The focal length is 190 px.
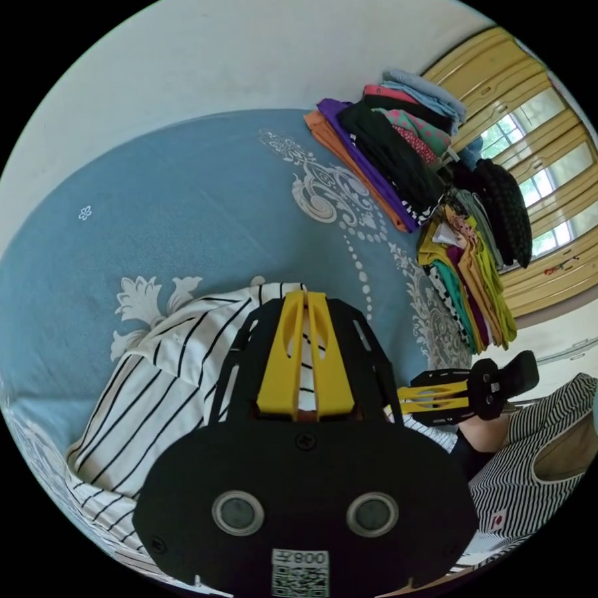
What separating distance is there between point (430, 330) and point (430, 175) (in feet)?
1.85

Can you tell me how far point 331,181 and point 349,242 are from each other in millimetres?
206

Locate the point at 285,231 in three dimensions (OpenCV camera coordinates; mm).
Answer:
(-27, -128, 343)

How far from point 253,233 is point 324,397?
30.7 centimetres

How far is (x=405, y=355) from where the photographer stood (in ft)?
1.29

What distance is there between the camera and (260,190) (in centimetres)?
34.5

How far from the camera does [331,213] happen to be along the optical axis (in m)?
0.41

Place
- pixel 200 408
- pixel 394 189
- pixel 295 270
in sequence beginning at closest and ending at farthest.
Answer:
pixel 200 408, pixel 295 270, pixel 394 189

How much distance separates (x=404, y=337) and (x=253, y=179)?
1.639ft

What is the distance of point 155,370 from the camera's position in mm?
191

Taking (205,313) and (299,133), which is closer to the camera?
(205,313)

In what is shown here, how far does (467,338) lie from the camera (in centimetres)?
52.9

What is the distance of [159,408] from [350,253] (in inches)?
17.44

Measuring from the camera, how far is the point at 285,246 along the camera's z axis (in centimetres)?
33.4

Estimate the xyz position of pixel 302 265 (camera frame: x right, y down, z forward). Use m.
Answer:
(0.007, -0.062, 0.340)

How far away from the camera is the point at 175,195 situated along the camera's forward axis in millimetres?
265

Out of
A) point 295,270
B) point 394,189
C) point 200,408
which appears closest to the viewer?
point 200,408

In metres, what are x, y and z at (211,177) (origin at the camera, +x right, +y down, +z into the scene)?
(-0.176, -0.242, 0.304)

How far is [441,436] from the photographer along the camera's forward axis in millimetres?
353

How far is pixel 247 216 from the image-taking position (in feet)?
1.04

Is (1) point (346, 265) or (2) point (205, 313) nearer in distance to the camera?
(2) point (205, 313)

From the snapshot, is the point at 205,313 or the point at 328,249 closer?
the point at 205,313

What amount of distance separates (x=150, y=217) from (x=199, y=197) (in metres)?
0.09
